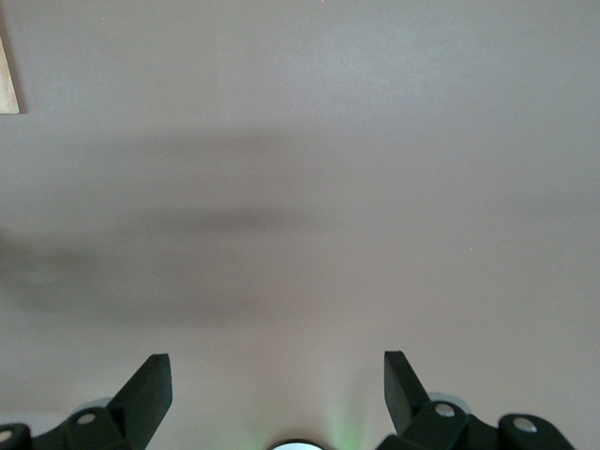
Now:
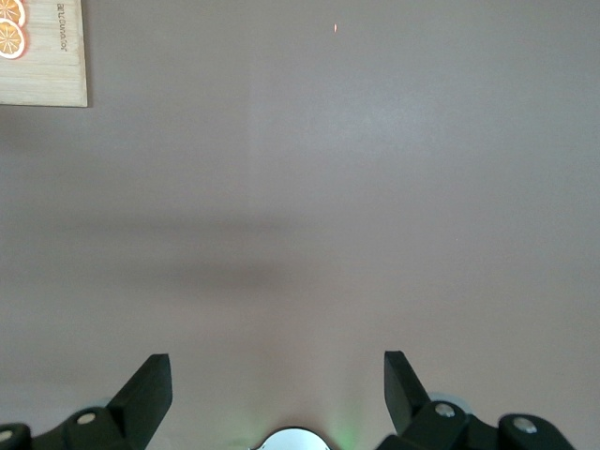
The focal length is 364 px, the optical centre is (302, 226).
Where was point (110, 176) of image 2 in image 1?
[61, 197]
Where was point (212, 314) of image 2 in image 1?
[198, 338]
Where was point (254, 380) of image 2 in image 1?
[250, 398]
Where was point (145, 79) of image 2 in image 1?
[84, 77]
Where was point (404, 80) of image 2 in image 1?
[407, 62]
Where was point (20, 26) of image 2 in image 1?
out of view
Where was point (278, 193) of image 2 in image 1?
[261, 206]
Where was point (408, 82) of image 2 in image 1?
[412, 64]
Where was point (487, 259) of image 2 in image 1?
[503, 266]
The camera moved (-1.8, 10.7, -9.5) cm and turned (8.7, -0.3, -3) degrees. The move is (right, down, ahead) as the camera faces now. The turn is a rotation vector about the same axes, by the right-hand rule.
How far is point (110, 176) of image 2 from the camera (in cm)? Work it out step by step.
Same point in image 1: (61, 197)
Lens distortion: small
Corrected for the turn = (61, 197) rotated by (-8.7, 0.3, 3) degrees = (65, 240)
Disparity in y = 240 − 176 = 64 px
Pixels from centre = 240 − 226 = 14 px
Depth = (focal length × move down − pixels from centre × move ahead) / disparity = (364 × 10.7 − 14 × (-9.5)) / 64 = (3894.8 − (-133)) / 64 = 4027.8 / 64 = 62.9 cm
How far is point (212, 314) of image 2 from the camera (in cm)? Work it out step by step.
Same point in image 1: (198, 338)
Lens distortion: small
Corrected for the turn = (198, 338) rotated by (-8.7, 0.3, 3) degrees = (186, 396)
Disparity in y = 396 − 314 = 82 px
Pixels from centre = 396 − 226 = 170 px
Depth = (focal length × move down − pixels from centre × move ahead) / disparity = (364 × 10.7 − 170 × (-9.5)) / 82 = (3894.8 − (-1615)) / 82 = 5509.8 / 82 = 67.2 cm
